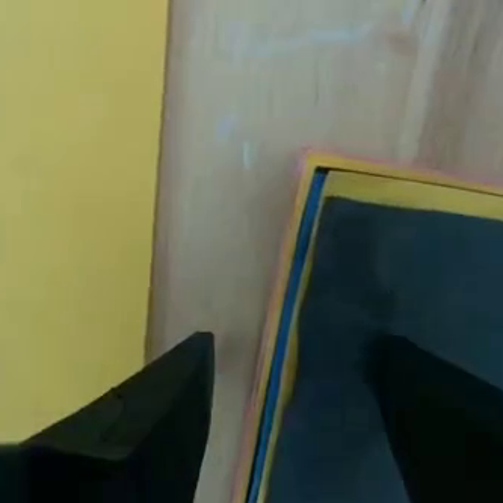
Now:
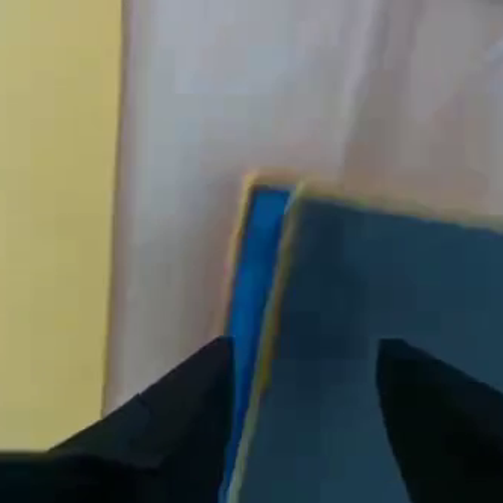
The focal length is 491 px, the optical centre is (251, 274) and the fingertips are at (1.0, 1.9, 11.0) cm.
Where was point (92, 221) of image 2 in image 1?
[133, 210]
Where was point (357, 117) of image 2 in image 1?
[439, 84]
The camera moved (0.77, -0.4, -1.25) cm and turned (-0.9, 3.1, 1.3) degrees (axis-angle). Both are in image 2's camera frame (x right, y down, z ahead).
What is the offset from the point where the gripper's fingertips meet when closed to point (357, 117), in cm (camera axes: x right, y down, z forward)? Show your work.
In image 1: (439, 84)
Lens distortion: small
Corrected for the turn = (439, 84) rotated by (0.9, -3.1, -1.3) degrees = (406, 75)
Parallax in x = 406 − 357 = 49 px
Pixels from centre = 406 − 251 = 155 px
Depth = (focal length × move right − pixels from centre × move ahead) ÷ parallax = (491 × 0.77 − 155 × (-1.25)) ÷ 49 = (378.07 − (-193.75)) ÷ 49 = 571.82 ÷ 49 = 11.7 cm
Right of the camera = (x − centre x) × depth ÷ focal length = (357 − 251) × 11.7 ÷ 491 = 2.5 cm
Down from the camera = (y − centre y) × depth ÷ focal length = (117 − 274) × 11.7 ÷ 491 = -3.7 cm
Offset = (right, down, depth) − fingertips = (2.5, -3.7, 11.7) − (1.0, 1.9, 11.0) = (1.5, -5.6, 0.7) cm
Between the fingers? no
